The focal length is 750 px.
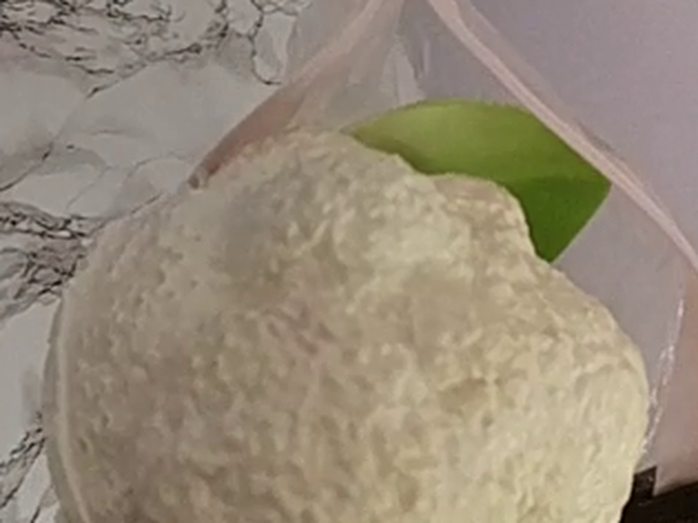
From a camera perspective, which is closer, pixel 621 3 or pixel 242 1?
pixel 242 1

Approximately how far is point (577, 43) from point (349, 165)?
1.870 feet

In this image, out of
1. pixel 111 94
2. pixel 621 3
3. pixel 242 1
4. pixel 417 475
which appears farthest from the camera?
pixel 621 3

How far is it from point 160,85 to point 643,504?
357mm

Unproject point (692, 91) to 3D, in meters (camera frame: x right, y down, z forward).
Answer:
(0.276, -0.134, 0.546)

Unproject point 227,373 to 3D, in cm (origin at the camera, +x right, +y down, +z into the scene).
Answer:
(-1.2, 1.1, 7.3)

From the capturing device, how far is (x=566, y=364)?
8.3cm

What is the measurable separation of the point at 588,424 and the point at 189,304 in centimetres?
4.8

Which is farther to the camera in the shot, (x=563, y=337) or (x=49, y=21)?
(x=49, y=21)

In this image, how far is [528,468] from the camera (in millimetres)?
77

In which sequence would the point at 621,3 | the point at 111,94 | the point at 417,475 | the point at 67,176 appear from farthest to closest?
the point at 621,3 > the point at 111,94 > the point at 67,176 > the point at 417,475

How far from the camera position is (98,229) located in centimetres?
35.3

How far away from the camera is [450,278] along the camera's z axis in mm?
83

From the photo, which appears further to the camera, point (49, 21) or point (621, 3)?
point (621, 3)

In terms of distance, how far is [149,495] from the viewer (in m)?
0.073

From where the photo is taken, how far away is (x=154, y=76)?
0.408 metres

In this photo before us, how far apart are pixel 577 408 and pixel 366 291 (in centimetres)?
2.9

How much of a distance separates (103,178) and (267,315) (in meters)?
0.314

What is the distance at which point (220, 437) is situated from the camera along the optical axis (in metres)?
0.070

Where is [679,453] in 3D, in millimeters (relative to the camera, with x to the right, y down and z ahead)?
(64, 38, 133)

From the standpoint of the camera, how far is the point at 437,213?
88mm

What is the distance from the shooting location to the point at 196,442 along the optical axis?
0.071m
